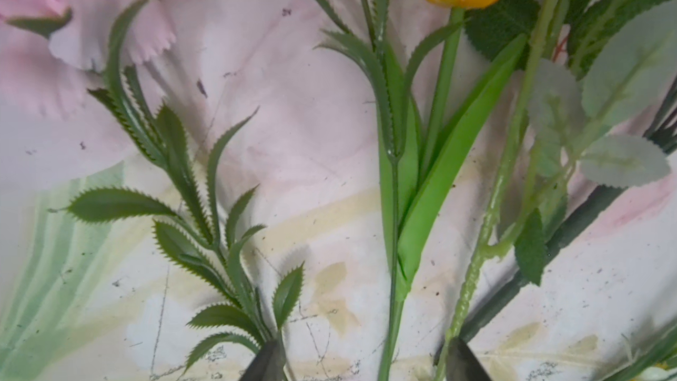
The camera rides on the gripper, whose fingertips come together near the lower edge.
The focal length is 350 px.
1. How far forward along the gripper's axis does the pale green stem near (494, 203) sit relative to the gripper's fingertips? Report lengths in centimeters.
Something like 5.8 cm.
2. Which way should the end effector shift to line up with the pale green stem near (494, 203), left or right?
I'd say right.
